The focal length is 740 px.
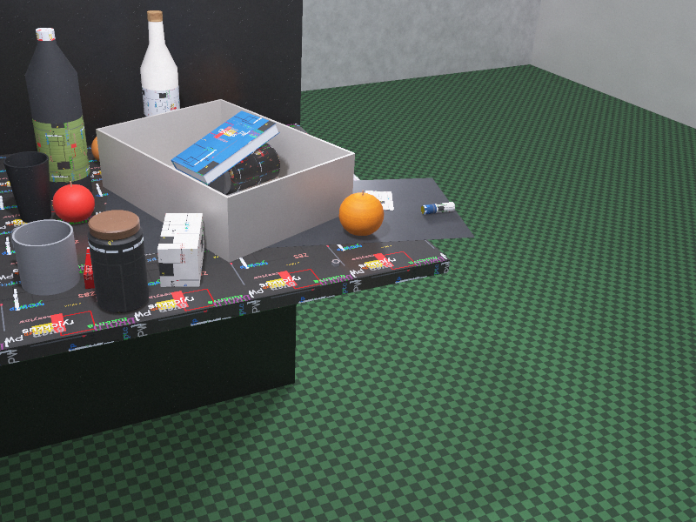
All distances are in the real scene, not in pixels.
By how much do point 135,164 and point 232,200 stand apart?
0.271 metres

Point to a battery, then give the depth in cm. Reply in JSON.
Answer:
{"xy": [438, 208], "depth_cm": 144.4}

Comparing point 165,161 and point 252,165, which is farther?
point 165,161

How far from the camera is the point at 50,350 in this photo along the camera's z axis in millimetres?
1053

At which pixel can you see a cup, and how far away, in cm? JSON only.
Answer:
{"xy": [30, 184], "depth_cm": 129.0}

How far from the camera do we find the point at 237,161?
138.4cm

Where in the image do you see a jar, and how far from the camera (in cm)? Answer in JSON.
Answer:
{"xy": [118, 261], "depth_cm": 105.7}

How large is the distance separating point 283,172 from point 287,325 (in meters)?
0.726

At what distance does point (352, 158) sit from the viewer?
4.545 ft

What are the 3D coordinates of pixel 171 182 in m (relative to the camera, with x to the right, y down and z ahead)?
(-0.307, -0.137, 1.293)

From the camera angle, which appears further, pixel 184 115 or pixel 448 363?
pixel 448 363

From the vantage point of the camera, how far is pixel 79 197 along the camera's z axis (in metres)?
1.311

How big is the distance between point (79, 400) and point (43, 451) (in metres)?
0.169

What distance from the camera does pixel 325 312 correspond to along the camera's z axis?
2.630 metres

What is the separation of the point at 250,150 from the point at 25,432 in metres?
1.094

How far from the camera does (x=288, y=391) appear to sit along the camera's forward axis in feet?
7.386

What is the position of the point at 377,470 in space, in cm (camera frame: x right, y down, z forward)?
(7.8, 56.1, 199.4)

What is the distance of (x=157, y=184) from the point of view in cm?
132.8

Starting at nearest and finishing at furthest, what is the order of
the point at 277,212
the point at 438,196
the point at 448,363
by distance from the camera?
the point at 277,212 < the point at 438,196 < the point at 448,363

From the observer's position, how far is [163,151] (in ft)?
5.095
